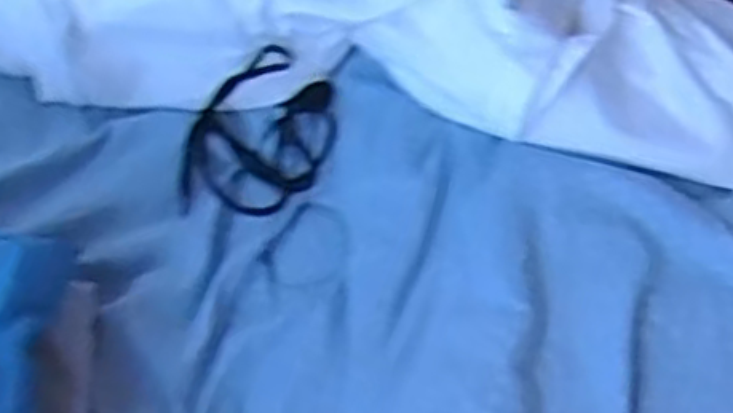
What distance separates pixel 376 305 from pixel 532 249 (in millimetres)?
88

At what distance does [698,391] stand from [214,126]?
30.7 centimetres

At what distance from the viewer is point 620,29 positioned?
55.1cm

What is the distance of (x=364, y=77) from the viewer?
0.62 metres

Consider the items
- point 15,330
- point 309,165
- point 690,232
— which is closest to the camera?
point 15,330

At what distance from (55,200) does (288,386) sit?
0.17m

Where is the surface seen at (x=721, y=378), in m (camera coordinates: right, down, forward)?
(0.173, 0.084, 0.502)

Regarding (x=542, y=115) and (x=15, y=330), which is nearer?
(x=15, y=330)

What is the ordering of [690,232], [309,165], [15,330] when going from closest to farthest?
[15,330]
[690,232]
[309,165]

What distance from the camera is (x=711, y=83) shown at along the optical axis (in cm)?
54.0

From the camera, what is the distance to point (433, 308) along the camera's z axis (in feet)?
1.75

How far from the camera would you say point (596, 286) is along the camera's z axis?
52.4 cm

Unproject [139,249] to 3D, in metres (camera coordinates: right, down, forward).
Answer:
(-0.124, 0.023, 0.574)

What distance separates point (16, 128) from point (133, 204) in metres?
0.08

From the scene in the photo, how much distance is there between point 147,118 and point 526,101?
226mm

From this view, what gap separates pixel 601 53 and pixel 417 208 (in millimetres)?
129

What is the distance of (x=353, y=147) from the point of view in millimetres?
595

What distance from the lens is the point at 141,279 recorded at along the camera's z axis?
562mm

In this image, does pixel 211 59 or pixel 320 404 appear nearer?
pixel 320 404

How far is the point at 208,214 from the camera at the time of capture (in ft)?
1.90

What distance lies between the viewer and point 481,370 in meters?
0.49

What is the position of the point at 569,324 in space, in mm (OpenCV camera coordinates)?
(103, 60, 521)
